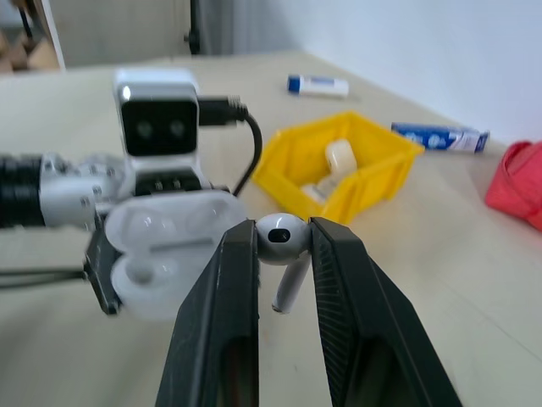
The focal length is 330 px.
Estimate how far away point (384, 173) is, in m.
0.370
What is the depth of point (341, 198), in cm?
32.9
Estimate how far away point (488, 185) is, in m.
0.475
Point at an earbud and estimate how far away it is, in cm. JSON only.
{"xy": [283, 232], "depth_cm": 10.0}
